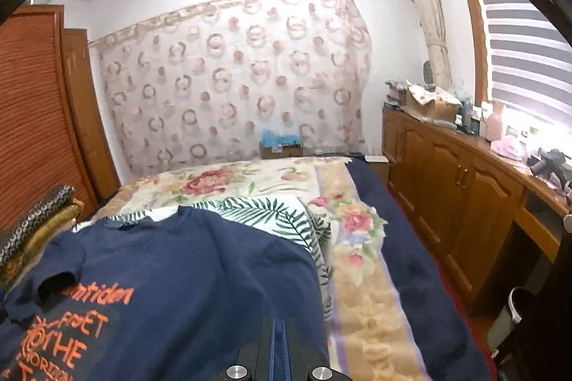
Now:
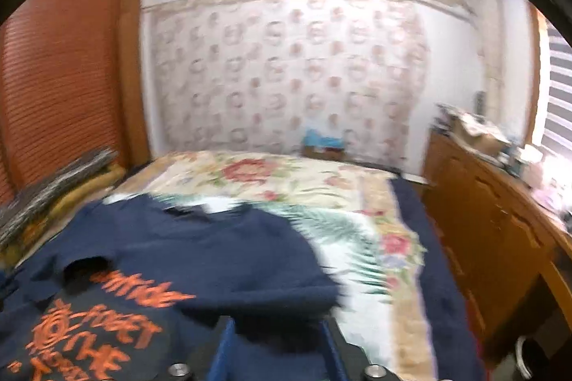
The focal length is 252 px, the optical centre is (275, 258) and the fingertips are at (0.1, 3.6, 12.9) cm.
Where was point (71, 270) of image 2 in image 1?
[45, 291]
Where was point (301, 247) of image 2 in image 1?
[232, 235]
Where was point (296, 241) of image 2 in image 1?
[227, 229]
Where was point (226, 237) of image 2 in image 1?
[166, 238]
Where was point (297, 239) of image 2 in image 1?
[227, 228]
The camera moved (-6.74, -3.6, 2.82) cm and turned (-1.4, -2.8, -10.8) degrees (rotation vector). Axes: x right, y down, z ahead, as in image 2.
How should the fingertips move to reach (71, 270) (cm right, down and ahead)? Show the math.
Match in image 1: (45, 291)
Lens distortion: too large to triangulate
Estimated depth ~ 23.1 cm
Right of the camera ~ -24.8 cm
Down from the camera ~ 1.5 cm
Offset = (right, down, depth) - fingertips = (-24.8, 1.5, 23.1) - (0.1, 3.6, 12.9) = (-24.9, -2.1, 10.2) cm
Would the fingertips close on that exact spot? no
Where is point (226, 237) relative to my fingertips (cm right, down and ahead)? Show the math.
Match in image 1: (166, 238)
Lens distortion: too large to triangulate
Estimated depth ~ 28.6 cm
Right of the camera = (x - centre x) * depth / focal length = (226 - 275) * 28.6 / 252 = -5.6 cm
Down from the camera = (y - centre y) * depth / focal length = (237 - 258) * 28.6 / 252 = -2.4 cm
Offset = (right, down, depth) - fingertips = (-5.6, -2.4, 28.6) - (0.1, 3.6, 12.9) = (-5.7, -6.0, 15.7) cm
Would the fingertips close on that exact spot? no
